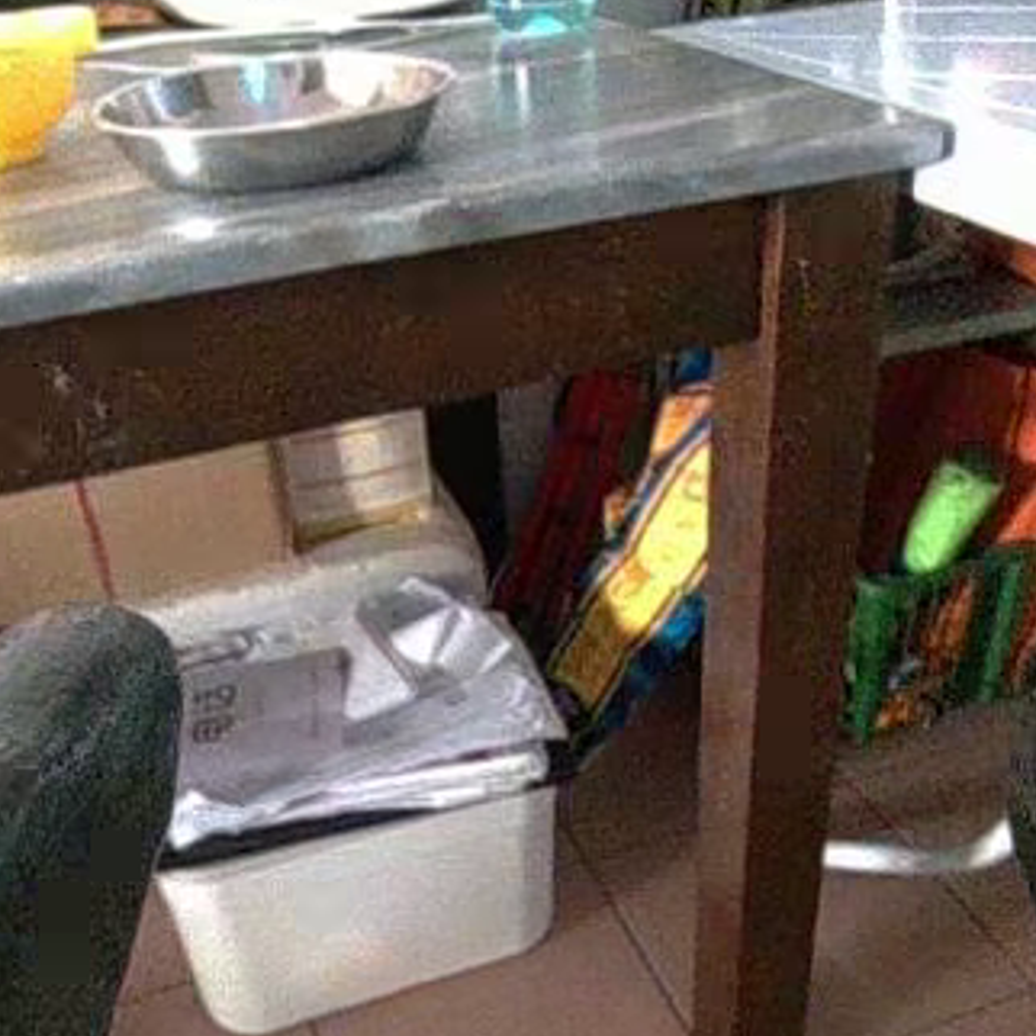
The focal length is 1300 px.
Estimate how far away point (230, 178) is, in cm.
52.2
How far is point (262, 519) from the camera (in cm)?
107.7
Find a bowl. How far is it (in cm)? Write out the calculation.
Position in the image: (255, 133)
Opposite edges: (115, 135), (436, 109)
Apparent size = sqrt((436 - 115)^2 + (135 - 109)^2) = 322 px
True size ≈ 13.0 cm
Distance = focal length * true size / apparent size = 1300 * 13.0 / 322 = 52.5 cm
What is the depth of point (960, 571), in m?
1.116
